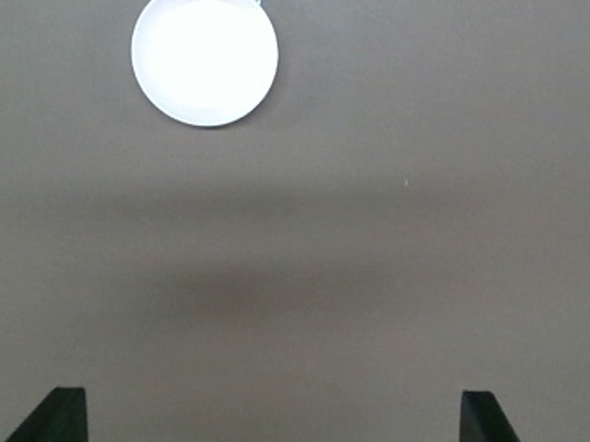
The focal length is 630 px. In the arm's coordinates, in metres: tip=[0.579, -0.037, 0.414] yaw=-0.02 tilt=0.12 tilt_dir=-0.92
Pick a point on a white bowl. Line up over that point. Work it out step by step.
White bowl: at (204, 49)
Going straight down, the gripper lands at: (271, 150)
Error right in the picture ≈ -0.056 m
Error up in the picture ≈ 0.092 m
Picture right, in the arm's axes = (cos(yaw), sin(yaw)) = (cos(-0.02), sin(-0.02)) = (1.000, -0.020)
Picture up, in the arm's axes = (-sin(yaw), cos(yaw)) = (0.020, 1.000)
Move = error right * picture right + error up * picture up = -0.056 * (1.000, -0.020) + 0.092 * (0.020, 1.000) = (-0.054, 0.093) m
Target = tip + move = (0.579, -0.037) + (-0.054, 0.093) = (0.525, 0.056) m
Distance to move = sqrt((-0.054)^2 + 0.093^2) = 0.108 m
Lined up before moving (within 0.02 m)? 0.108 >= 0.02, so no
